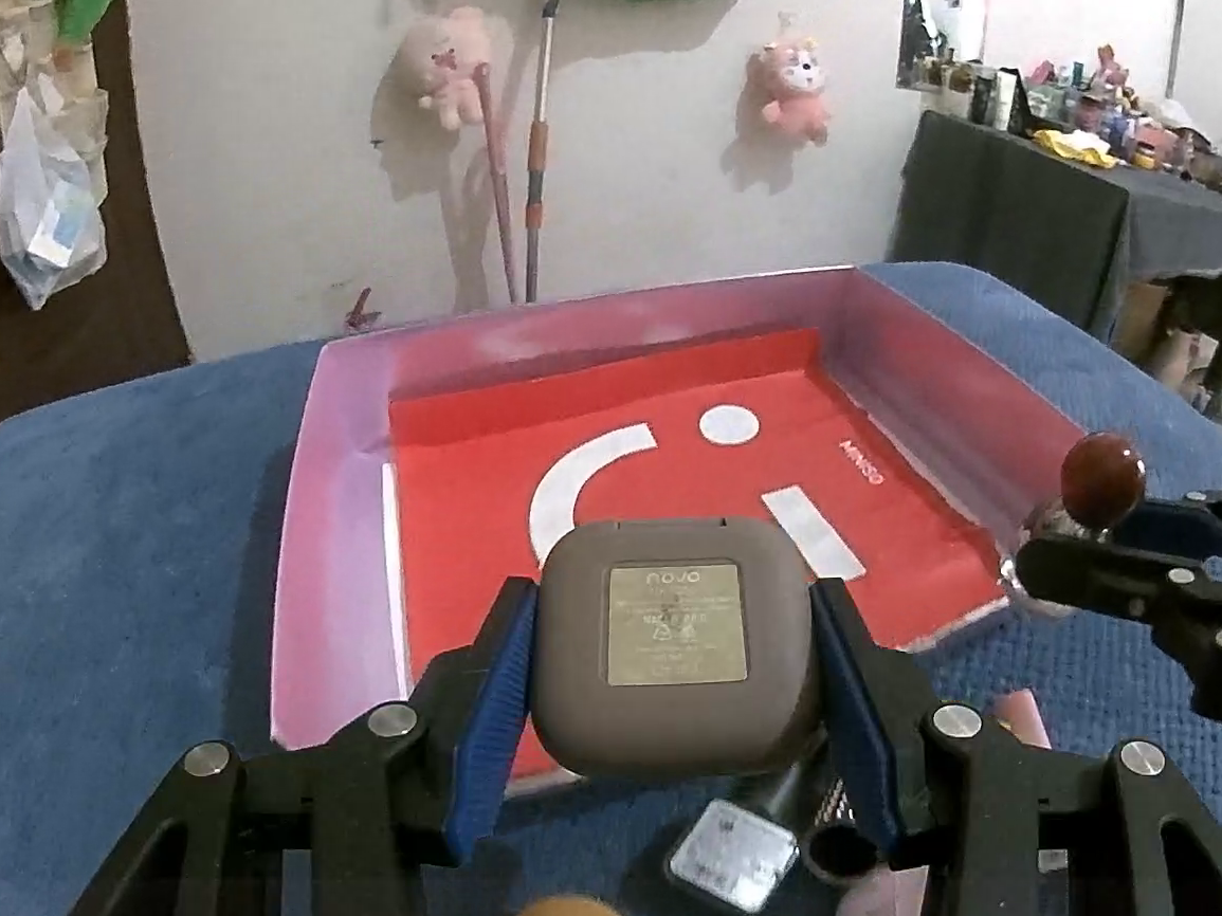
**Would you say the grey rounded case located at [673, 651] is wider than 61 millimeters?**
no

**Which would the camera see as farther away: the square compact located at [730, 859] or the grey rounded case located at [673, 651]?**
the square compact

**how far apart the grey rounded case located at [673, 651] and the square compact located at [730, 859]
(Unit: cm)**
10.6 centimeters

